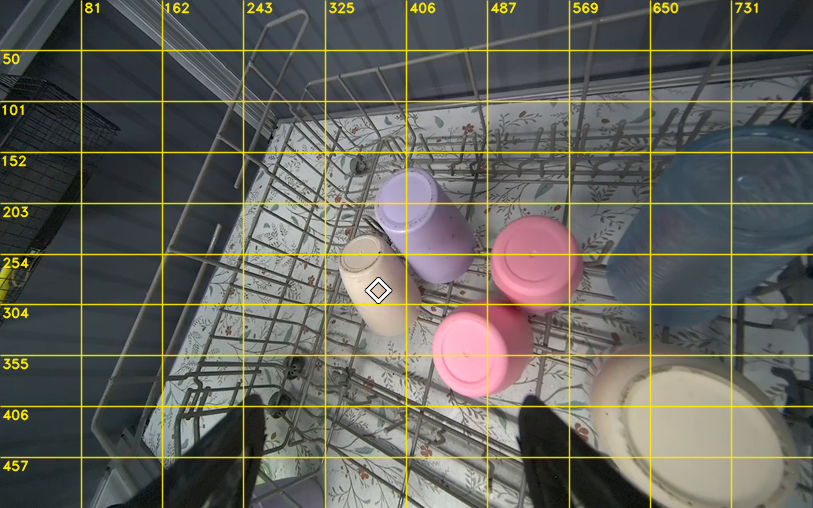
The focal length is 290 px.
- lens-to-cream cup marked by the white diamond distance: 0.29 m
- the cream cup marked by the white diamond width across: 0.07 m
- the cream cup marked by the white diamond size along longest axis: 0.12 m
